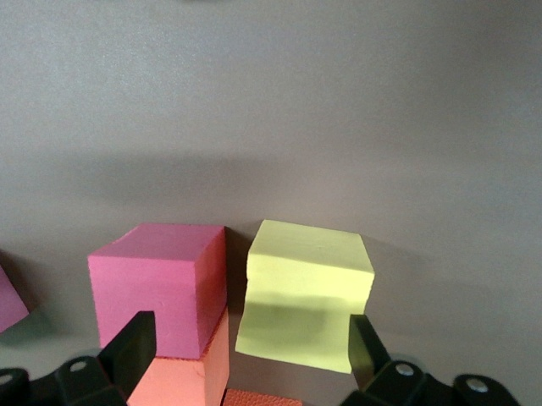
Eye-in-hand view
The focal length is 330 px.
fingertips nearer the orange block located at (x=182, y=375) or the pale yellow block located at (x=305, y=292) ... the pale yellow block
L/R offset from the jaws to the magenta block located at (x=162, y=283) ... left 0.05 m
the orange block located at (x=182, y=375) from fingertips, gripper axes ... left 0.04 m / down 0.03 m / forward 0.02 m
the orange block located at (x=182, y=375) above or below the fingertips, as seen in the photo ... below
